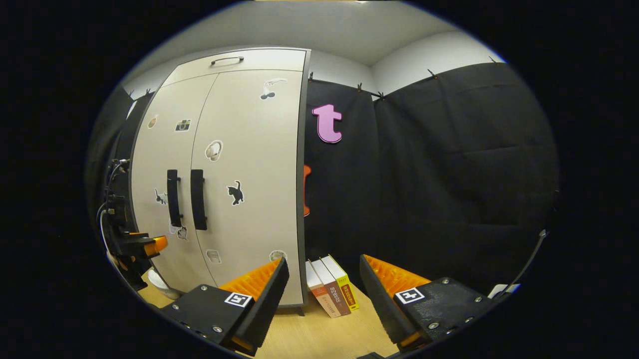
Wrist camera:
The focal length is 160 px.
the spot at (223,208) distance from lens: 30 cm
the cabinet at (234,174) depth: 30 cm
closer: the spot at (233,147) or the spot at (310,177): the spot at (233,147)
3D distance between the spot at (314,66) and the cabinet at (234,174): 159 cm
